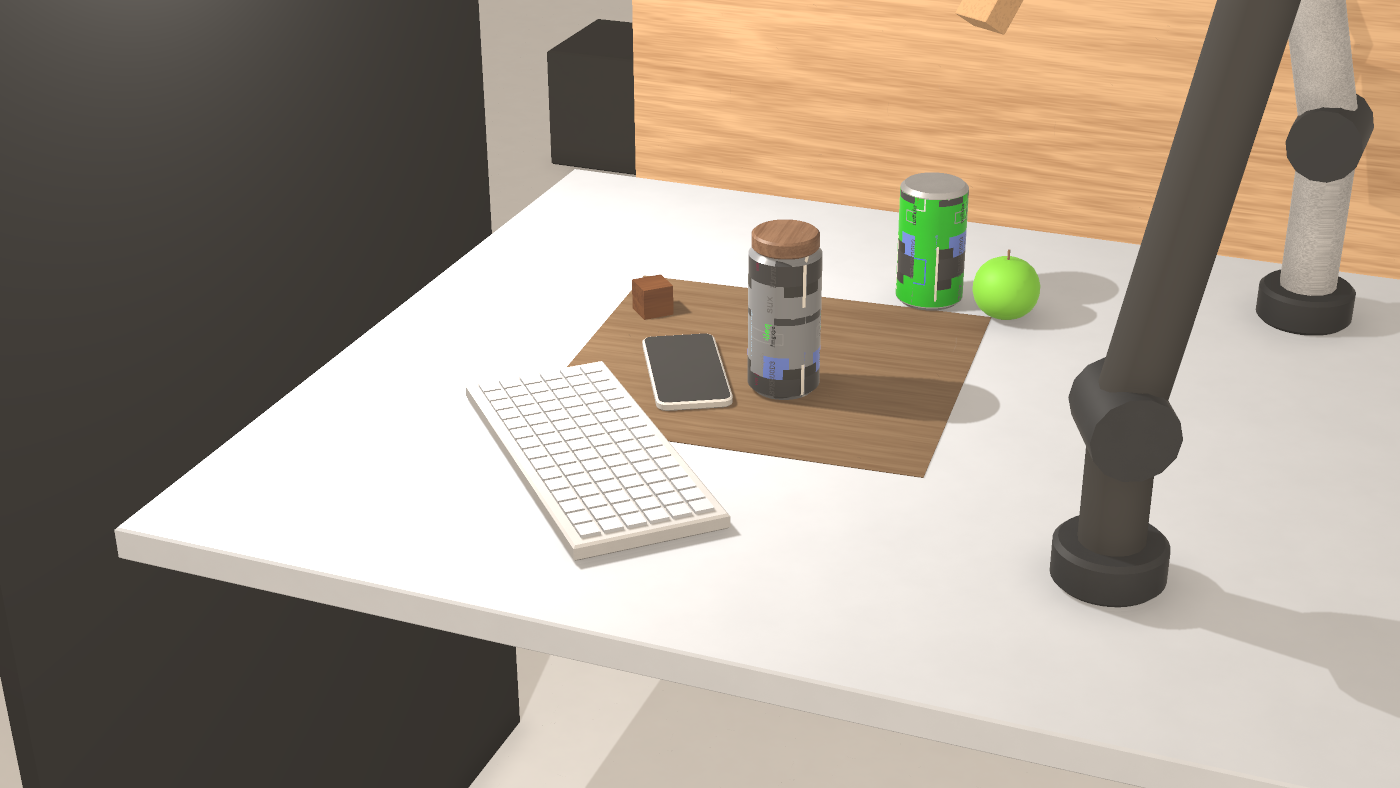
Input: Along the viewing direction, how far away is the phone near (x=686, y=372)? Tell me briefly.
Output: The depth is 1.76 m.
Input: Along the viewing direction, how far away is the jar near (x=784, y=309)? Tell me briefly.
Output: The depth is 1.69 m.
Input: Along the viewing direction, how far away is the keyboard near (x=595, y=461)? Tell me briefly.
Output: The depth is 1.60 m.
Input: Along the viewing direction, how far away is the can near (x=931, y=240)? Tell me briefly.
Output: The depth is 1.87 m.
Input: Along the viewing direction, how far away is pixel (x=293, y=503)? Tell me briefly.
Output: The depth is 1.57 m.
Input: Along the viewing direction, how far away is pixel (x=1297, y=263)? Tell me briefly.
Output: The depth is 1.84 m.
